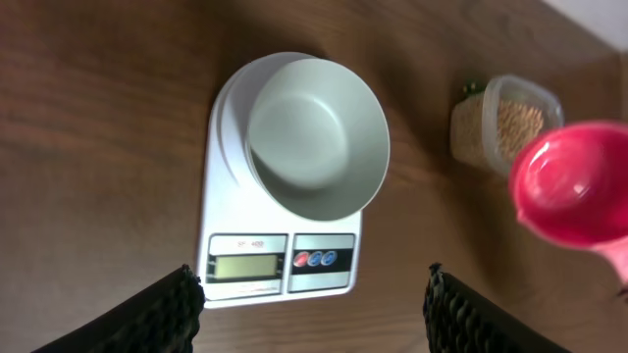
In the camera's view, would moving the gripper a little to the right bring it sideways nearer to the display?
no
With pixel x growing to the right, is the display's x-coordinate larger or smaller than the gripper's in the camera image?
smaller
